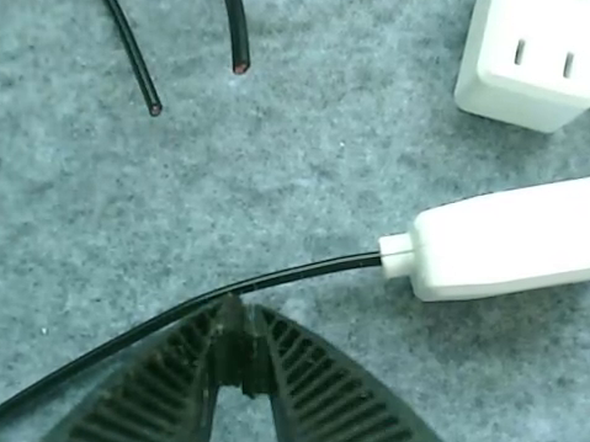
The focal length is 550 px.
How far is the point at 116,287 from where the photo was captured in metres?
0.143

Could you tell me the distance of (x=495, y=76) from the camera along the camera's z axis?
13.3 cm

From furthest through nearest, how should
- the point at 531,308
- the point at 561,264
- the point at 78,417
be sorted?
the point at 531,308 > the point at 561,264 > the point at 78,417

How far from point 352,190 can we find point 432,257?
0.032m

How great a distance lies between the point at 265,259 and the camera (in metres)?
0.144

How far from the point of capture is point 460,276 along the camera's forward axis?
121 millimetres

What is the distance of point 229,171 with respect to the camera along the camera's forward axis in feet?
0.485

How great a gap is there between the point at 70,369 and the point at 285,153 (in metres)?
0.077

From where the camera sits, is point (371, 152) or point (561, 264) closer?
point (561, 264)

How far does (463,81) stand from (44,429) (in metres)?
0.137

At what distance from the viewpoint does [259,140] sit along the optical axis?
0.149 meters

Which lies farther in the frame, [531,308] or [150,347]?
[531,308]

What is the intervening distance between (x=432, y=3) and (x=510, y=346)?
3.75 inches

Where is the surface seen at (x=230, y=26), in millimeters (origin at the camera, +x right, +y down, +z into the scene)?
(-16, -50, 140)

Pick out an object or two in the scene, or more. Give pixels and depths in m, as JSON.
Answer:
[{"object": "white outlet socket", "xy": [533, 25], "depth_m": 0.133}]

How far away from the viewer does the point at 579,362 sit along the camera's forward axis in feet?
0.454

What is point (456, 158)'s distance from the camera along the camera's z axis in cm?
14.8

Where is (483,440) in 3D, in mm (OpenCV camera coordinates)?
(45, 53, 136)
